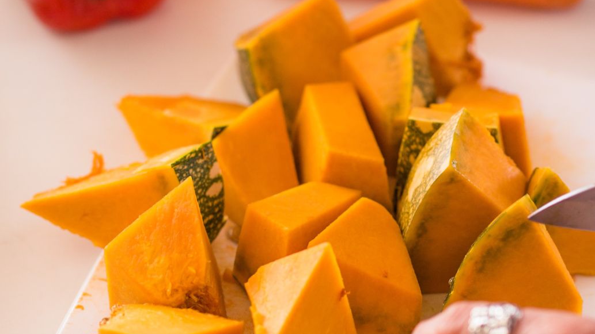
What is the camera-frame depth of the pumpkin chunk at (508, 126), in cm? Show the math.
Opposite edges: (449, 91), (532, 168)
Real size across the line of sight: about 5.2 cm
Apparent size = sqrt((532 - 449)^2 + (168 - 91)^2) = 113 px
Focal length: about 1500 px
Distance from the camera = focal length * real size / apparent size = 1500 * 5.2 / 113 = 69.0 cm
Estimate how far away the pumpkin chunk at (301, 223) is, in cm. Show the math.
Opposite edges: (233, 267), (360, 194)
Real size across the line of sight: about 6.2 cm
Apparent size = sqrt((360 - 233)^2 + (267 - 194)^2) = 146 px
Distance from the camera = focal length * real size / apparent size = 1500 * 6.2 / 146 = 63.7 cm
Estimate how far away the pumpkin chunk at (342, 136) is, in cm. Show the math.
Opposite edges: (343, 81), (364, 196)
Real size across the line of sight: about 5.2 cm
Apparent size = sqrt((364 - 343)^2 + (196 - 81)^2) = 117 px
Distance from the camera = focal length * real size / apparent size = 1500 * 5.2 / 117 = 66.7 cm
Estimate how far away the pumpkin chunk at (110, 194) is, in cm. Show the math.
Opposite edges: (24, 208), (214, 152)
Real size across the line of sight: about 8.5 cm
Apparent size = sqrt((214 - 24)^2 + (208 - 152)^2) = 198 px
Distance from the camera = focal length * real size / apparent size = 1500 * 8.5 / 198 = 64.4 cm
